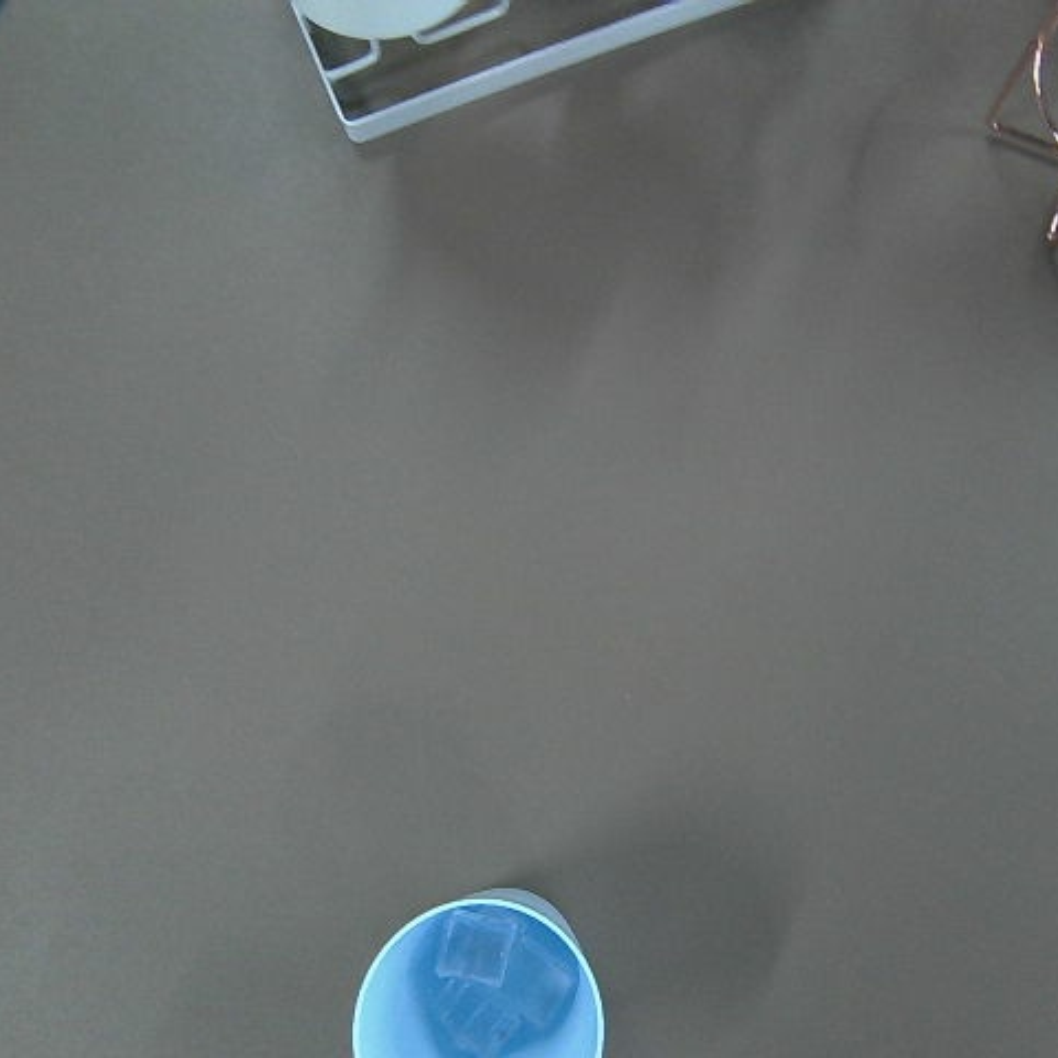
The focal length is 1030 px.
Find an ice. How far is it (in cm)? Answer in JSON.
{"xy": [479, 937], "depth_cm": 36.0}
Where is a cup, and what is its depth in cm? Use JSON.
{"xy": [391, 1026], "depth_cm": 33.4}
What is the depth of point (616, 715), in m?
0.403
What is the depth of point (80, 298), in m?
0.425
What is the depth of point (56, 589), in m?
0.407
